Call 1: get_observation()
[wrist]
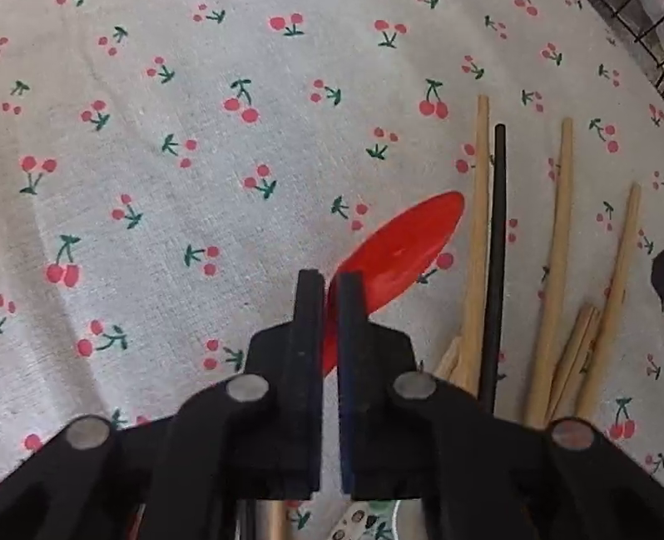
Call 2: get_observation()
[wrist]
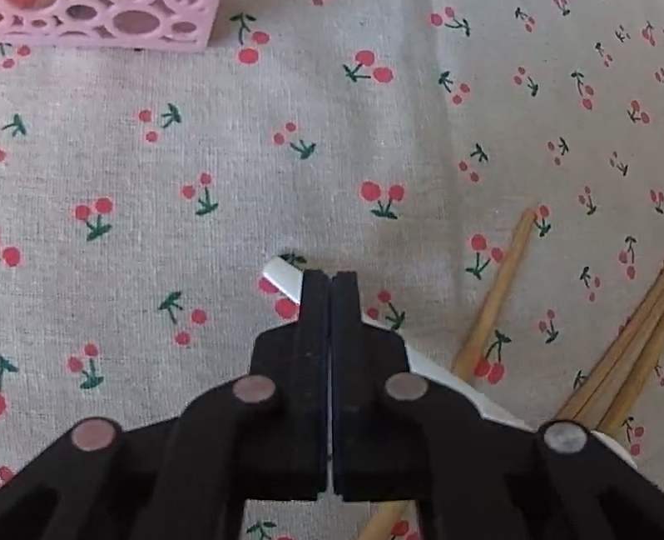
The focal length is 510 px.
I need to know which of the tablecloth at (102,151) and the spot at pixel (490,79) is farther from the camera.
spot at pixel (490,79)

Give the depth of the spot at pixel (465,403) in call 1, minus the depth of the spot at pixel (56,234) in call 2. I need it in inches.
-1.6

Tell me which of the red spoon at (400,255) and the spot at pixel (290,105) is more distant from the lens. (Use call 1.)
spot at pixel (290,105)

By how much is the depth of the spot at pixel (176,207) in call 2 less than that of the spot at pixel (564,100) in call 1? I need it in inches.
2.8

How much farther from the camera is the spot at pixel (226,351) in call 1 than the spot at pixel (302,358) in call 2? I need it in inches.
2.9

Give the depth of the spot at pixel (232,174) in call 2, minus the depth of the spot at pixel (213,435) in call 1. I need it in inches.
2.7

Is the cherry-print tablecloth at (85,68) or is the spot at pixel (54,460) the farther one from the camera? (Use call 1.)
cherry-print tablecloth at (85,68)

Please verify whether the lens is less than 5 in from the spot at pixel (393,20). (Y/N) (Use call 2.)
N

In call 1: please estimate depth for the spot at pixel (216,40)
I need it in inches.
7.1

